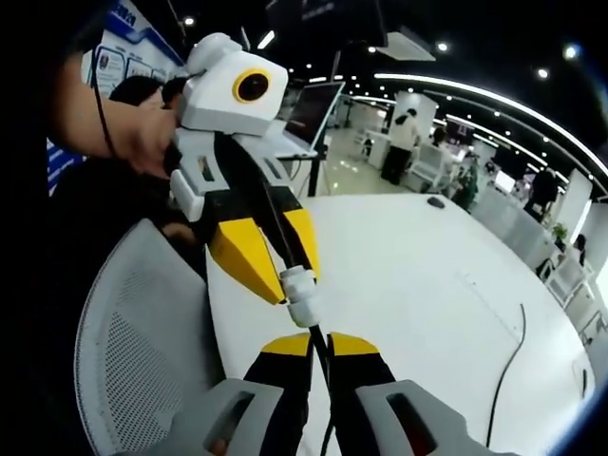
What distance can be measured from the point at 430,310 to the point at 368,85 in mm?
6255

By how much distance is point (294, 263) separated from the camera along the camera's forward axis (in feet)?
0.389

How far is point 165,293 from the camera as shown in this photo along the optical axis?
0.727 feet

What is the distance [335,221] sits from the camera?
561 millimetres

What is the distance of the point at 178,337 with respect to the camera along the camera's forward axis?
201mm

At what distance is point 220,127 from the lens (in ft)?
0.399

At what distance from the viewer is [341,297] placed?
34.9cm

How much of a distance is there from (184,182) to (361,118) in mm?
5912

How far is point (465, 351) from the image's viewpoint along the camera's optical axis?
0.255 m

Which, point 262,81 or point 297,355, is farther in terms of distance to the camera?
point 262,81

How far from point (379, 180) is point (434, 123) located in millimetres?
3014

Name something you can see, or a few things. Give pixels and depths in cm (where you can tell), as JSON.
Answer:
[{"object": "thin black cable", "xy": [322, 356]}, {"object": "gland", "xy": [299, 294], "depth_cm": 9.9}, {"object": "grey mesh chair", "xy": [143, 361]}]

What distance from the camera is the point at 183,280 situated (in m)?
0.274

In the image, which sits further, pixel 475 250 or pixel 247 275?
pixel 475 250

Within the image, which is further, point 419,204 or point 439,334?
point 419,204

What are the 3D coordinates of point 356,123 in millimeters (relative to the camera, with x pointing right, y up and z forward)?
(1232, 3163, 4904)

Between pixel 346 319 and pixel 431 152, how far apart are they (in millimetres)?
2952

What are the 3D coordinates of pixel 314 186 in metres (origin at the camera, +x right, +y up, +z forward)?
(0.009, 0.200, 0.802)
